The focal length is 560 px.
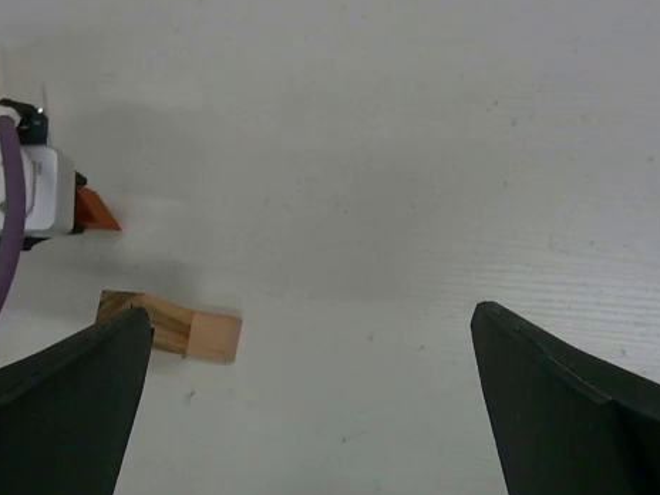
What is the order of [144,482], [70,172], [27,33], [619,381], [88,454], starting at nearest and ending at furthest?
[619,381] → [88,454] → [70,172] → [144,482] → [27,33]

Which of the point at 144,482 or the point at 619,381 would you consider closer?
the point at 619,381

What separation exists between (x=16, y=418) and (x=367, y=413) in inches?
10.77

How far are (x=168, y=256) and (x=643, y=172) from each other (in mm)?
319

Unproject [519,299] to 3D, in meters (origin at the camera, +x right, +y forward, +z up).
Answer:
(0.114, 0.336, -0.031)

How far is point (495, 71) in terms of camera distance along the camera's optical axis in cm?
38.1

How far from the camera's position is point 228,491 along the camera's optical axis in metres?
0.35

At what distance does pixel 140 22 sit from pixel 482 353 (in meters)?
0.45

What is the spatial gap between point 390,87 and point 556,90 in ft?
0.36

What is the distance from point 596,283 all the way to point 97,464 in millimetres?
295

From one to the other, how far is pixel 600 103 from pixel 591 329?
145mm

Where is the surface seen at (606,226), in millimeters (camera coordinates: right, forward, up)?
(166, 335, 12)

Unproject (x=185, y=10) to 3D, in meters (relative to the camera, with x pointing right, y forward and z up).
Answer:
(-0.121, 0.469, 0.199)

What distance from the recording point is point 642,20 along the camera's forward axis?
364mm

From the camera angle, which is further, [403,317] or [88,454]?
[403,317]

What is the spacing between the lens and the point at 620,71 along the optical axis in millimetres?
359

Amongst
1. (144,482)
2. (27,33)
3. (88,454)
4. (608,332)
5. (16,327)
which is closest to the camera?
(88,454)

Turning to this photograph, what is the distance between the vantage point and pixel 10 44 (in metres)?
0.51

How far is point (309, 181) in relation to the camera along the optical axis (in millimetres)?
394

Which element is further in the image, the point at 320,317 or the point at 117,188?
the point at 117,188

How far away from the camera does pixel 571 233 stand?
13.34 inches

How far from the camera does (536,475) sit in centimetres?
10.4

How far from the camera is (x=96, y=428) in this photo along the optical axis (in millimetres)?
115
